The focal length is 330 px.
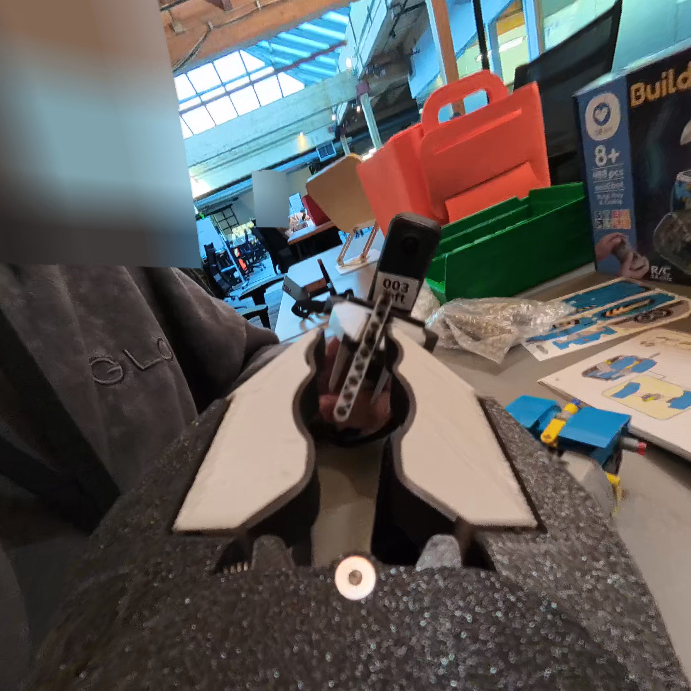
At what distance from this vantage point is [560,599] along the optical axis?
0.160ft

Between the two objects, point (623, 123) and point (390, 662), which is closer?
point (390, 662)

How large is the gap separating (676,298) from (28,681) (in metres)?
0.579

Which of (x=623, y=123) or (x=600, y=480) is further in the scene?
(x=623, y=123)

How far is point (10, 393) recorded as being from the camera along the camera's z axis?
202 mm

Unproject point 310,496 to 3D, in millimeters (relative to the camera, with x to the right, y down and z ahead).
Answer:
(-7, 33, 71)

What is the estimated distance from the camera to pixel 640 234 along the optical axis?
38.5cm

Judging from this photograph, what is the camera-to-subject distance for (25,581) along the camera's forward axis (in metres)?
0.170

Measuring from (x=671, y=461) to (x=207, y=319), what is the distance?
0.444 metres

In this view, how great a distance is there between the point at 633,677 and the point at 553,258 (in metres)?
0.553

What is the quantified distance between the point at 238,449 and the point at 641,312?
17.58 inches

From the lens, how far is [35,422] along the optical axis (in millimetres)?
204

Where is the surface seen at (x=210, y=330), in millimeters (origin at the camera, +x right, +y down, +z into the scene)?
(-159, -17, 408)

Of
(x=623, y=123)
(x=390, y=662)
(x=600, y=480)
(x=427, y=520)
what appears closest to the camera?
(x=390, y=662)

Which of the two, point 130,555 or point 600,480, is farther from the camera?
point 600,480

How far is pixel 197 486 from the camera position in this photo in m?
0.070

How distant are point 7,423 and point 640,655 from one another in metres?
0.278

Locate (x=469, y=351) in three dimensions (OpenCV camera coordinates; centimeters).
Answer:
(15.7, 0.8, 41.4)

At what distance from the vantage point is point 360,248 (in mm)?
1454

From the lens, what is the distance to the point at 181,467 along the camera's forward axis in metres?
0.074

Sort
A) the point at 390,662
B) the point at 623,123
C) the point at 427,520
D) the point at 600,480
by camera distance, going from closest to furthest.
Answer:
the point at 390,662 → the point at 427,520 → the point at 600,480 → the point at 623,123

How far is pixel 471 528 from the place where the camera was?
60mm

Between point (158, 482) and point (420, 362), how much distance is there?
0.078 m
